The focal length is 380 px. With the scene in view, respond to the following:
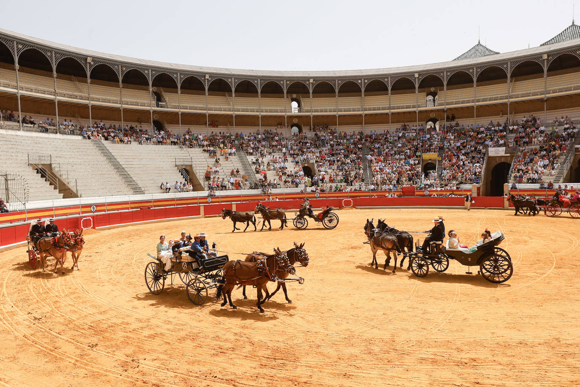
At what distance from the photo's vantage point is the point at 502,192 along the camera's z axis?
40500 mm

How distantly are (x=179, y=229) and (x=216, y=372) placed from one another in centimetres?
1805

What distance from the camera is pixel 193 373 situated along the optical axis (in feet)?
20.7

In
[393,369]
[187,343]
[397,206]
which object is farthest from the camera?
[397,206]

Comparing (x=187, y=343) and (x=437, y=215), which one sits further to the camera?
(x=437, y=215)

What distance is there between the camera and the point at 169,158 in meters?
37.5

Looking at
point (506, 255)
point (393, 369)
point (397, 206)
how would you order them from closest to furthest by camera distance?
1. point (393, 369)
2. point (506, 255)
3. point (397, 206)

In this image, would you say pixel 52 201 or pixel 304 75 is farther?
pixel 304 75

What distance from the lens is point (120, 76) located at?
1527 inches

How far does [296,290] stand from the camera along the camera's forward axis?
1084 cm

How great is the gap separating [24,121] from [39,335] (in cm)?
3272

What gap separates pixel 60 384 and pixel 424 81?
166ft

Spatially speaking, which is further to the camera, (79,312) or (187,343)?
(79,312)

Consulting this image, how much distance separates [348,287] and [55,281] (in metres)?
9.09

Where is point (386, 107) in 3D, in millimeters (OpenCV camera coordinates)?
(11939, -10638, 47438)

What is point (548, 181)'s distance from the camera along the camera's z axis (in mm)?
32281

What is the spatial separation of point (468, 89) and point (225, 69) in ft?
97.0

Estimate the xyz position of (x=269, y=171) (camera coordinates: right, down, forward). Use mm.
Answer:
(-2097, -2317, 40250)

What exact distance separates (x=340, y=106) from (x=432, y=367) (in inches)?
1847

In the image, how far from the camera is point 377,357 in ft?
22.1

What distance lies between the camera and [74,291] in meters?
11.0

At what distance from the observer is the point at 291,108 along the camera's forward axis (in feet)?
167

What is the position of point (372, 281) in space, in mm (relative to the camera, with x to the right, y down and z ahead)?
(2475, 2640, 11602)
